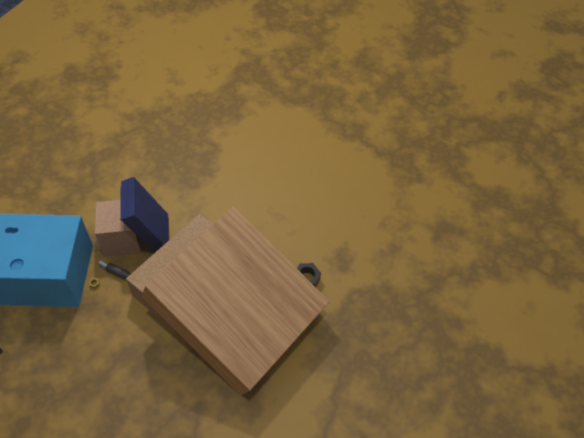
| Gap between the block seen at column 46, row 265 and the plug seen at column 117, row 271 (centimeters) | 1 |
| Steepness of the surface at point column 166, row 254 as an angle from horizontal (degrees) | 0 |
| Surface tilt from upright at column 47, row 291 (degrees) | 0 |
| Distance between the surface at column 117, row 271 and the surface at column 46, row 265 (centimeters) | 8 |
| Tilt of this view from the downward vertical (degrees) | 35 |
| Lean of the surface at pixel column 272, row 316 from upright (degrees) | 69 |
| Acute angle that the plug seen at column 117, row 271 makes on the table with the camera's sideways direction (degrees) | 26 |
